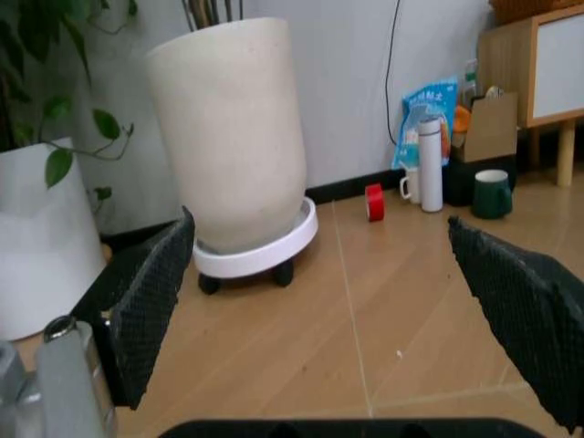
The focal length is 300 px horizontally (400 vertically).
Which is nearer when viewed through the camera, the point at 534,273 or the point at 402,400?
the point at 534,273

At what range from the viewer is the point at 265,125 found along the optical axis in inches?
28.06

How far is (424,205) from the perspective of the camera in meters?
0.985

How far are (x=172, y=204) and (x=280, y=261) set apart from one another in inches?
29.80

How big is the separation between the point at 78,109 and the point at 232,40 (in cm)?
98.0

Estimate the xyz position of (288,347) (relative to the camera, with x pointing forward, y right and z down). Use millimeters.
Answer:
(633, -6, 204)

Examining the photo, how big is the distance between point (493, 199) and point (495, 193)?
0.044ft

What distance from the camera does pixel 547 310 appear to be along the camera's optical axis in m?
0.079

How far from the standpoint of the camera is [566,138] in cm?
89.7

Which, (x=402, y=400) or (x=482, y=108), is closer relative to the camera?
(x=402, y=400)

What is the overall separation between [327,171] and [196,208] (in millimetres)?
641

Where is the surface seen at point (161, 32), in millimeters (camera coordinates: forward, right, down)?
(1153, -514, -555)

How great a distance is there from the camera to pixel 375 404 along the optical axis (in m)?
0.483

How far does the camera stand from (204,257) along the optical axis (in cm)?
80.3

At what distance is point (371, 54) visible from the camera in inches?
44.54

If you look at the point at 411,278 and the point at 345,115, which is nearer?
the point at 411,278

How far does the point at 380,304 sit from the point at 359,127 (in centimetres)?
68.0

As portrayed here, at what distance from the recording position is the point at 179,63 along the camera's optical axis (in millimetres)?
655

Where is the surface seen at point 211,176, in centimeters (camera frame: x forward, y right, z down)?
(71.2, -19.3, -7.9)

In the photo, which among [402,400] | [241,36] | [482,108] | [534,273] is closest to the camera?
[534,273]

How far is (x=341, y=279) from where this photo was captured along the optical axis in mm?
791

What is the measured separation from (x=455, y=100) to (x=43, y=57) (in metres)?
1.497

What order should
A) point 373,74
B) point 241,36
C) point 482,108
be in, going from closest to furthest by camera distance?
point 241,36
point 482,108
point 373,74
